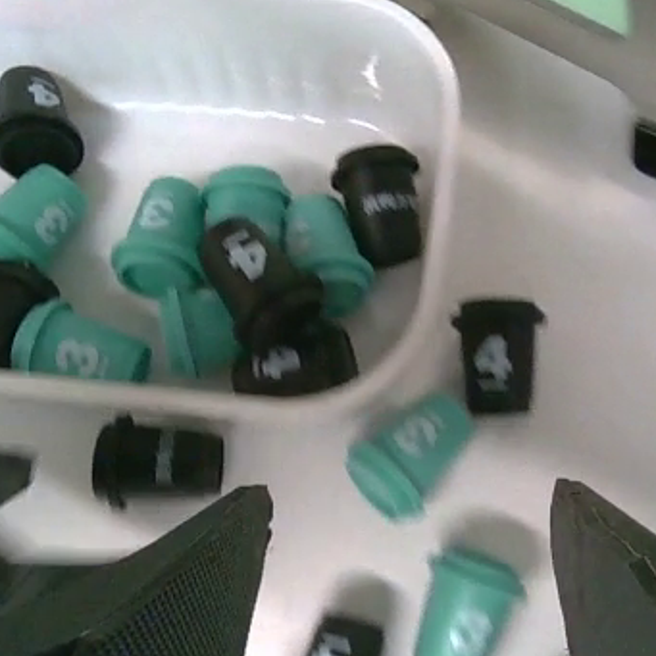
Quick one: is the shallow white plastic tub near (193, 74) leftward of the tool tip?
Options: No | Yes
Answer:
Yes
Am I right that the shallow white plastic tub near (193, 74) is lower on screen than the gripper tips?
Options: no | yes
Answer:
no
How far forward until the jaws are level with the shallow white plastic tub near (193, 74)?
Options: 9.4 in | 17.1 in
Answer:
9.4 in
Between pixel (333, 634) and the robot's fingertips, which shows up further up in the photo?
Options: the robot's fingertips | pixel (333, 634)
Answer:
the robot's fingertips
